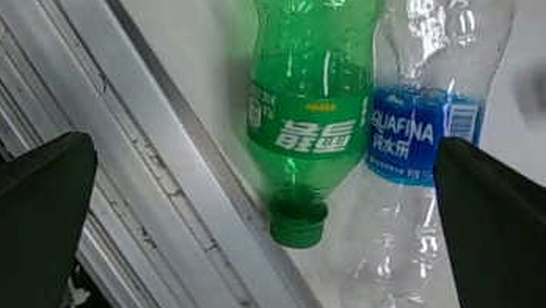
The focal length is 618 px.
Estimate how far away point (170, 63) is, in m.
0.33
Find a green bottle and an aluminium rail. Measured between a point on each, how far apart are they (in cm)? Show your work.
Green bottle: at (311, 91), depth ≈ 28.1 cm
Aluminium rail: at (108, 106), depth ≈ 33.2 cm
Difference in the image plane ≈ 10.7 cm
Depth difference = 33.2 - 28.1 = 5.1 cm
Distance = sqrt(difference in the image plane^2 + depth difference^2) = sqrt(10.7^2 + 5.1^2) = 11.9 cm
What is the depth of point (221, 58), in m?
0.33
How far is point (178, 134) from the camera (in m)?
0.34
